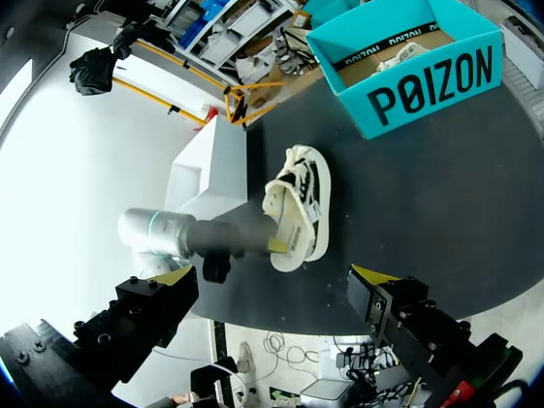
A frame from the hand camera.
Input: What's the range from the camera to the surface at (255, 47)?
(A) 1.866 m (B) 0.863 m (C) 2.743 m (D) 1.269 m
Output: A
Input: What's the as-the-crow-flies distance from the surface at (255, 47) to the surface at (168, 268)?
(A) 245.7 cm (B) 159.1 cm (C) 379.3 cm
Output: A
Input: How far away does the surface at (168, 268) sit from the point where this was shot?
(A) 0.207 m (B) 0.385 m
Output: B
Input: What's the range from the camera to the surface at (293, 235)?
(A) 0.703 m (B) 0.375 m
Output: B
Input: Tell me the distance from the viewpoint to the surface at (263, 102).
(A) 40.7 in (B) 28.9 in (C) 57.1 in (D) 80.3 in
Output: D
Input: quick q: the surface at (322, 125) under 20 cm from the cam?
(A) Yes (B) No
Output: B
